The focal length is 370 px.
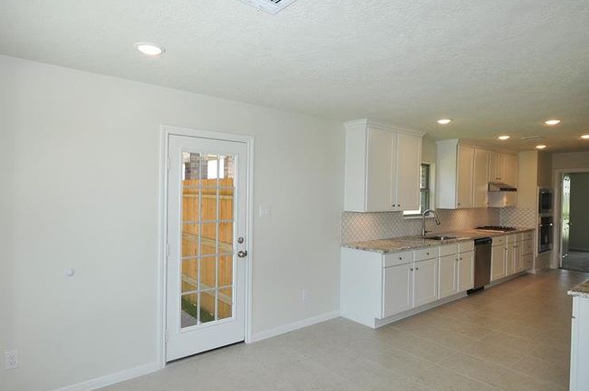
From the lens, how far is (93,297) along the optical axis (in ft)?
9.12

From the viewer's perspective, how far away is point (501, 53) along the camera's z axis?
7.76ft

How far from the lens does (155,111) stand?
3063mm

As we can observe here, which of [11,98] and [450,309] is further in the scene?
[450,309]

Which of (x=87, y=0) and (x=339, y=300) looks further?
(x=339, y=300)

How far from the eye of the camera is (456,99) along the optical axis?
11.4 ft

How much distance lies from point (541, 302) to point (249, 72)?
532cm

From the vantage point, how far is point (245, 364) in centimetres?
328

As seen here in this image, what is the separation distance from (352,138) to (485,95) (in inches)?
62.9

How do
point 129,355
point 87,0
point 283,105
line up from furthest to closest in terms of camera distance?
point 283,105, point 129,355, point 87,0

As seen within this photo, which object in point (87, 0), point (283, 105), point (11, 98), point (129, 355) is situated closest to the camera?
point (87, 0)

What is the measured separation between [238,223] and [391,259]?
6.10 feet

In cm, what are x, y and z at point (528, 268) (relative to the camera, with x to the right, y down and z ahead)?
(453, 142, 732)

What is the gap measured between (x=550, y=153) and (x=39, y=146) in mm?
8793

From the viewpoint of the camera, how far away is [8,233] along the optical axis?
7.96ft

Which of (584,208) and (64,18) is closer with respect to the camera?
(64,18)

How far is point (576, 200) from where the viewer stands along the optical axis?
35.2 ft

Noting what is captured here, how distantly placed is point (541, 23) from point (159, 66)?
235 centimetres

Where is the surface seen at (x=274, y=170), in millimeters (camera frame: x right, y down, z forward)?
(-220, -271, 3926)

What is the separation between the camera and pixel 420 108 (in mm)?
3846

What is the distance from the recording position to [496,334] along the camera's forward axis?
13.6ft

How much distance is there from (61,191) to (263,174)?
185 centimetres

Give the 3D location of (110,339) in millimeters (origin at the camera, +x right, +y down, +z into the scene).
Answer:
(-1479, 1151, 2874)
